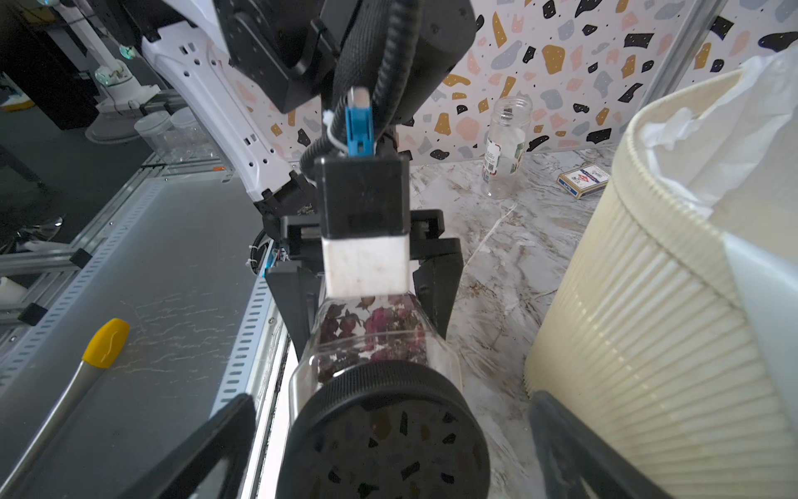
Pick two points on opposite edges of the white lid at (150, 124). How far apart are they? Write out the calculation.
True span ≈ 8.8 cm
Edges: (136, 130), (169, 118)
Span in the image = sqrt((169 - 136)^2 + (130 - 118)^2) = 35 px
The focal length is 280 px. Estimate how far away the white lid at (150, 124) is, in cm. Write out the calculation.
Depth = focal length * true span / span in the image = 280 * 8.8 / 35 = 70.4 cm
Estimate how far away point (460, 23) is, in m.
0.14
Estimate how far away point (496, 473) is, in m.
0.30
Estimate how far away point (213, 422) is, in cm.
7.8
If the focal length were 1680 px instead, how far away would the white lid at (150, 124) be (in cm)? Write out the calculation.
Depth = focal length * true span / span in the image = 1680 * 8.8 / 35 = 422.4 cm
